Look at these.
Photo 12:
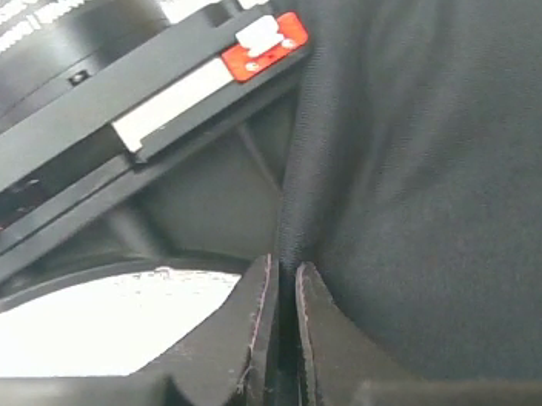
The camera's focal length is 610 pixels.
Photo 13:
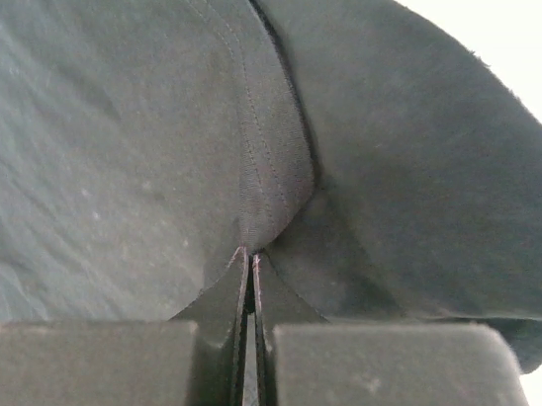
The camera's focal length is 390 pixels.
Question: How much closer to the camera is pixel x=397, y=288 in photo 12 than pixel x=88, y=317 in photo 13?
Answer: 13.1 cm.

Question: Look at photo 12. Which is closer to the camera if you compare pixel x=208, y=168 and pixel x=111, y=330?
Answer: Pixel x=208, y=168.

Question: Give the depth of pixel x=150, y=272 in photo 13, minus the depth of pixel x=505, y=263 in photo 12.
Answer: 6.6 cm.

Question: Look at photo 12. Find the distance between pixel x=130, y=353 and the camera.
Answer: About 22.0 cm.

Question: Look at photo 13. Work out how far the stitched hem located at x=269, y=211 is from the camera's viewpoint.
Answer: About 14.3 cm.

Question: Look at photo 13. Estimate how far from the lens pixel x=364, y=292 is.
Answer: About 14.9 cm.

